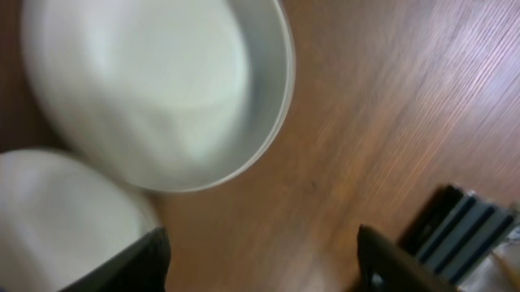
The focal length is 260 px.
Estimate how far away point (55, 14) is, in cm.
23.8
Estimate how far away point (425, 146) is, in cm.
24.2
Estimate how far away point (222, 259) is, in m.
0.302
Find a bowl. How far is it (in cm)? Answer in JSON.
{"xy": [161, 74], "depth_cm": 24.6}
